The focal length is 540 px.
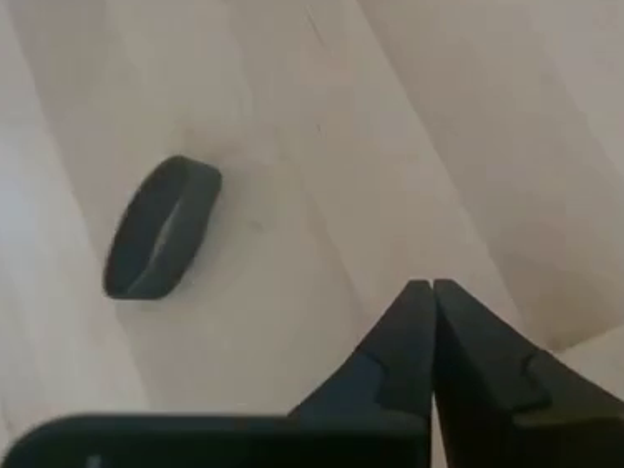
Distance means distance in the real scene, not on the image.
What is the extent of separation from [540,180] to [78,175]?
18.4cm

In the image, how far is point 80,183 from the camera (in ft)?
0.777

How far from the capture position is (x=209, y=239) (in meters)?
0.212

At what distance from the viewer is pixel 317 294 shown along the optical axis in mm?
194

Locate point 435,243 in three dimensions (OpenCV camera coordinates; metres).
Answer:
(0.042, 0.003, 0.178)

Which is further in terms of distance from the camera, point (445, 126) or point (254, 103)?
point (254, 103)

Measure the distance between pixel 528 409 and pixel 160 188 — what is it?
16.5 cm

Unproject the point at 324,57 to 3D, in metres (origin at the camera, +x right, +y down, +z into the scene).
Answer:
(0.005, -0.065, 0.198)

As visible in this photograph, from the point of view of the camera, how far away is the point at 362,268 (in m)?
0.188

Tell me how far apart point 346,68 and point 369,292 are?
8.1 centimetres

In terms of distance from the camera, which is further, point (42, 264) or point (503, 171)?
point (42, 264)

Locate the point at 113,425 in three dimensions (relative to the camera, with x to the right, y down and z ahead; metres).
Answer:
(-0.013, 0.013, 0.037)

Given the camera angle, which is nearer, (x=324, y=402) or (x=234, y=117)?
(x=324, y=402)

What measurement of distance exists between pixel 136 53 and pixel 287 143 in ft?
0.264

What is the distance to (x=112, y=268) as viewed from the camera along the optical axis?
8.02 inches

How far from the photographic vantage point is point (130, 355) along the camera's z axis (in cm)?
22.2

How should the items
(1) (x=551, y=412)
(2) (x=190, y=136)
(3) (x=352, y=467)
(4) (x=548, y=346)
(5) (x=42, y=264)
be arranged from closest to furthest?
1. (3) (x=352, y=467)
2. (1) (x=551, y=412)
3. (4) (x=548, y=346)
4. (2) (x=190, y=136)
5. (5) (x=42, y=264)

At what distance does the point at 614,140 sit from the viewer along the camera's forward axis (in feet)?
0.519

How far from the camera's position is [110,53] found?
23.5 centimetres

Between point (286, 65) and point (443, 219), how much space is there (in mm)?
84

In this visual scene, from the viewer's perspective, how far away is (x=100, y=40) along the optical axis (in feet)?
0.781

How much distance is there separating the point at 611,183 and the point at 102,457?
16.4 cm

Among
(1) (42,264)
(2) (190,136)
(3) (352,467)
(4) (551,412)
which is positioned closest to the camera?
(3) (352,467)
